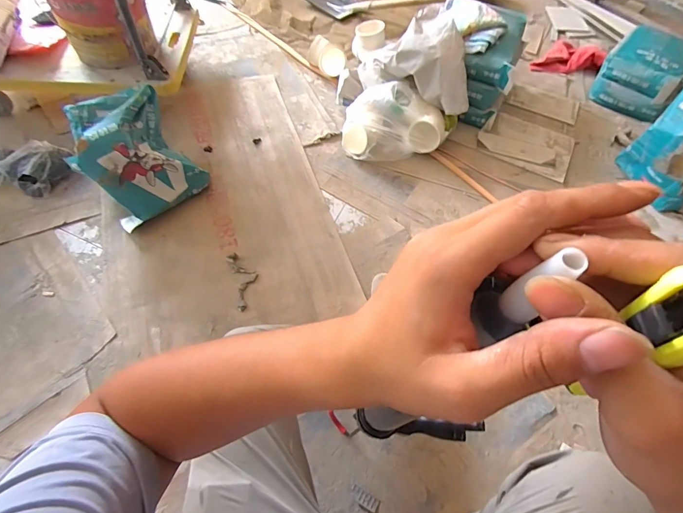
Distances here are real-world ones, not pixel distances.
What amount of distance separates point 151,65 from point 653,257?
4.833ft

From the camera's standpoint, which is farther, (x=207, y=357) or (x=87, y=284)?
(x=87, y=284)

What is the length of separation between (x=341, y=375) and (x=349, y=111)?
1320mm

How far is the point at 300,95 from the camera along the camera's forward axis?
1569 mm

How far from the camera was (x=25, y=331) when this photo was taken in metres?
0.972

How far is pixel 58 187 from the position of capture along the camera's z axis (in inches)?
48.36

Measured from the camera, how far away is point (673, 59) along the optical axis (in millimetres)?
1522

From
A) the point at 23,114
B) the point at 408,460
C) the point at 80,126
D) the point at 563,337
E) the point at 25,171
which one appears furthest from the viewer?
the point at 23,114

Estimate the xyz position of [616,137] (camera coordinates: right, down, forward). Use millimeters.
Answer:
(1102, -478, 1513)

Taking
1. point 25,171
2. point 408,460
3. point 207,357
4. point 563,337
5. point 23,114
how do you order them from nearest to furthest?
point 563,337 → point 207,357 → point 408,460 → point 25,171 → point 23,114

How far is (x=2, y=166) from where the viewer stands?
3.998 ft

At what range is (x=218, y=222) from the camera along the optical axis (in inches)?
47.85

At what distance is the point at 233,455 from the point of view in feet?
1.755

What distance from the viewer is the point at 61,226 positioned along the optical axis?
116.5cm

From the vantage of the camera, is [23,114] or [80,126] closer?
[80,126]

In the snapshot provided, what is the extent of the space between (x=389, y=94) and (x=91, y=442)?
130.2cm

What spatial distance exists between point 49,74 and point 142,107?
57.0cm

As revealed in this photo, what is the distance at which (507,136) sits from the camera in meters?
1.502

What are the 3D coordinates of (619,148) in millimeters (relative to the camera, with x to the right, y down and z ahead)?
(1092, -424, 1484)

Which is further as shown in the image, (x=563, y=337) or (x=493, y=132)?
(x=493, y=132)

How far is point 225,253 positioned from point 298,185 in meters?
0.357

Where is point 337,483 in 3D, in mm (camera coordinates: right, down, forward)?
(-9, 515, 850)

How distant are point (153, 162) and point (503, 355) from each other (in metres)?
1.155
